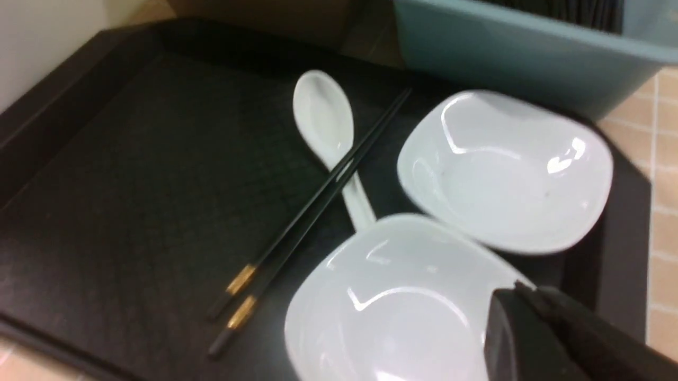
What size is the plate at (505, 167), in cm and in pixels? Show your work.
Actual size ≈ 13.5 cm
Edge pixels: (409, 136), (602, 210)
Apparent size = √((602 - 409)² + (210 - 136)²) = 207 px
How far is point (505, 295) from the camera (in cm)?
10.4
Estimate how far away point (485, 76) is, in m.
0.400
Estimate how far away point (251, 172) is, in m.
0.362
